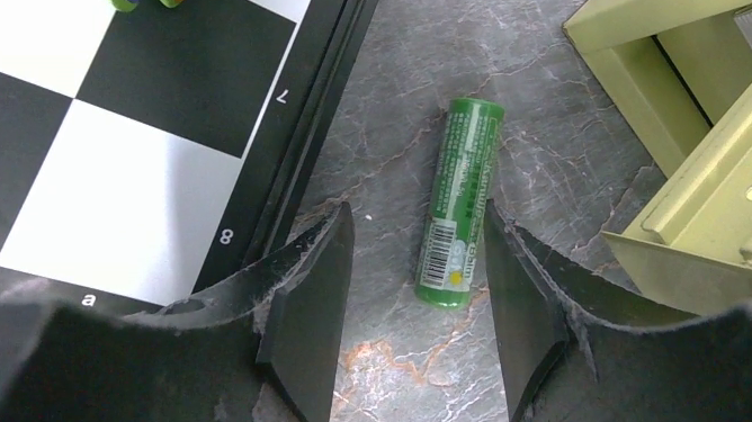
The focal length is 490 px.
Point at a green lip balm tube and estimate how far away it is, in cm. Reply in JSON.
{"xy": [476, 116], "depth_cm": 16.0}
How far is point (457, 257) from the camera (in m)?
0.15
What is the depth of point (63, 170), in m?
0.10
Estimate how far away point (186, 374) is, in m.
0.05
